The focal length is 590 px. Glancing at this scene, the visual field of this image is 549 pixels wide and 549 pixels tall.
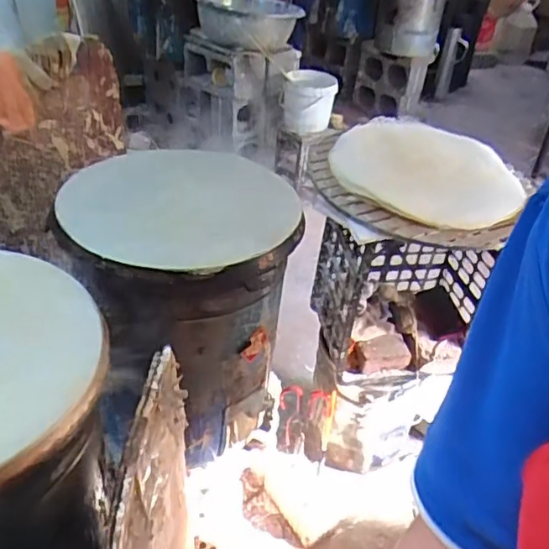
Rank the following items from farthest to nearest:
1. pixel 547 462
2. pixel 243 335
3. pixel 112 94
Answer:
1. pixel 112 94
2. pixel 243 335
3. pixel 547 462

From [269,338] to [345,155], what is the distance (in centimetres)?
45.8

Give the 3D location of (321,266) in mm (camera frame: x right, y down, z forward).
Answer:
(120, -20, 1479)

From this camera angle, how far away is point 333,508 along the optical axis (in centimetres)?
151.4

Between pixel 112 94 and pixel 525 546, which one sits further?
pixel 112 94

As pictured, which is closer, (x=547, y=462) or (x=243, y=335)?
(x=547, y=462)

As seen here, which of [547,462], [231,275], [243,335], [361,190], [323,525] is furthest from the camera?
[323,525]

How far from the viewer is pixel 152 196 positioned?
106.1 centimetres

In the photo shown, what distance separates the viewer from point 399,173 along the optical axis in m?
1.210

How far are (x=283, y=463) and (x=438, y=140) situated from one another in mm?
905

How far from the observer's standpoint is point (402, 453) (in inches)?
66.05

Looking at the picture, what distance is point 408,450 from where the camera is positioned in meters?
1.695

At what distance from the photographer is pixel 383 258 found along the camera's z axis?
1.503 m

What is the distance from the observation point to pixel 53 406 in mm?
629

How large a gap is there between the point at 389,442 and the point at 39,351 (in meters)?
1.167

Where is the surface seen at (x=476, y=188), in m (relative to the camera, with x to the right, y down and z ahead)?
(0.409, -0.174, 1.189)

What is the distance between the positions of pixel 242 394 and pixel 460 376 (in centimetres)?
75.4

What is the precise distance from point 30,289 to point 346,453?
106.5cm

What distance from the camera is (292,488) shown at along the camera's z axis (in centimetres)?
151.8

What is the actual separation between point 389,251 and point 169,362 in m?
0.832

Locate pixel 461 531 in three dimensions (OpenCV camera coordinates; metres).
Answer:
(0.108, 0.149, 0.340)

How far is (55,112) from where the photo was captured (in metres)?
1.179

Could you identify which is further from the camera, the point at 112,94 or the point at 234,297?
the point at 112,94
